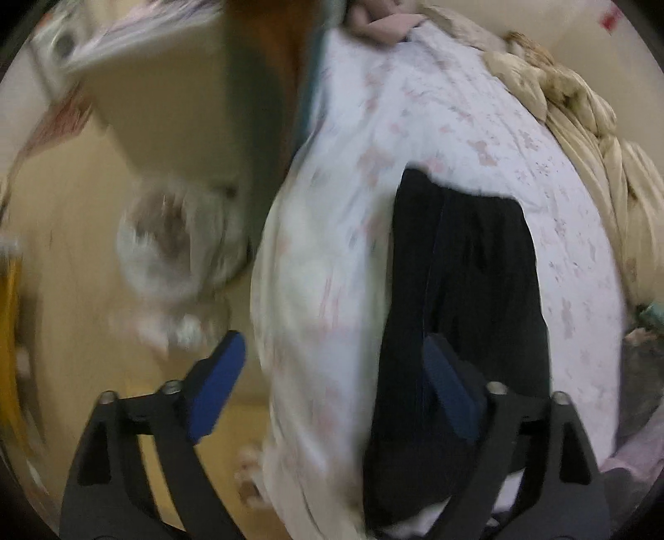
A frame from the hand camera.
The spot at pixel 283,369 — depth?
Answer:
188 millimeters.
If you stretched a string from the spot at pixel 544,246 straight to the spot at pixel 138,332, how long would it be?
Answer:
860 millimeters.
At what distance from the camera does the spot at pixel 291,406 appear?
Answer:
177 millimeters.
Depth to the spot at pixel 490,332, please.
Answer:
216 millimeters.
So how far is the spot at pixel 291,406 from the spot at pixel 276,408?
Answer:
16 millimeters.
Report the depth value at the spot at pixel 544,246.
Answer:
300 millimeters.
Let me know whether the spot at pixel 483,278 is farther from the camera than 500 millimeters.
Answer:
No.
